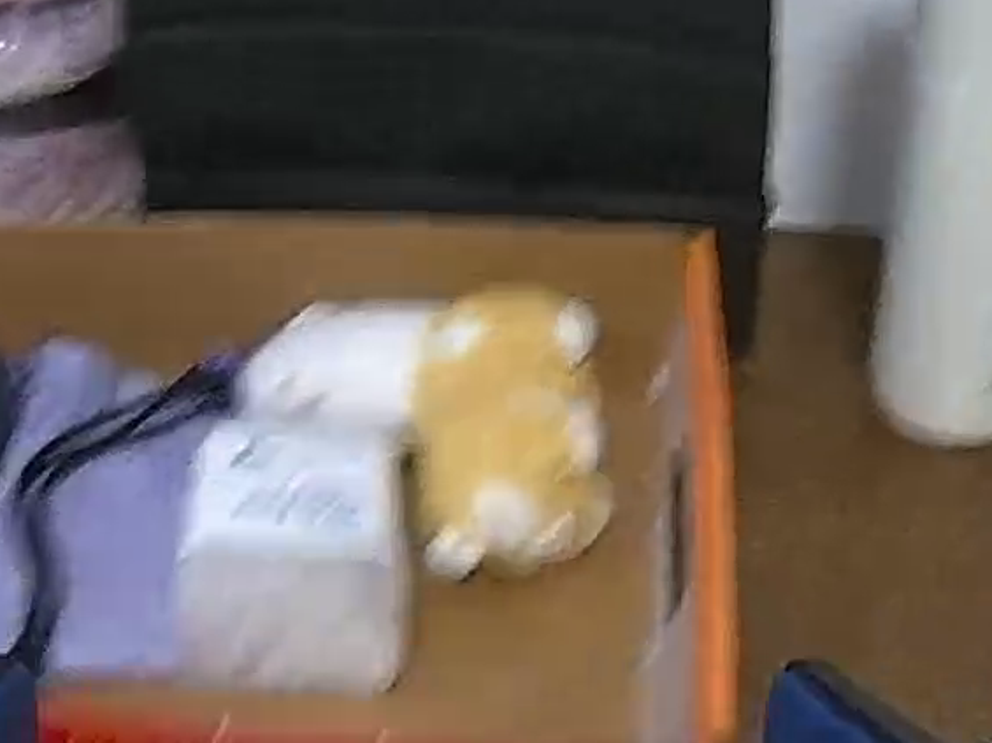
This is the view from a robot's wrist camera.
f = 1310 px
Is the white tissue pack thinner than 4.4 cm in width? Reply YES or NO.
NO
Moving the white bottle toward the orange-rimmed cardboard box @ [701, 489]: is that a move to the left or to the right in this view?
left
Given that the white tissue pack won't move, must the white bottle go left or right to reach it?
left
With the orange-rimmed cardboard box @ [701, 489] as the reference, is the white-and-yellow plush toy to its left or right in the image?
left
Answer up or down. In the frame, which way is the white bottle from the orange-rimmed cardboard box @ [701, 489]?
up
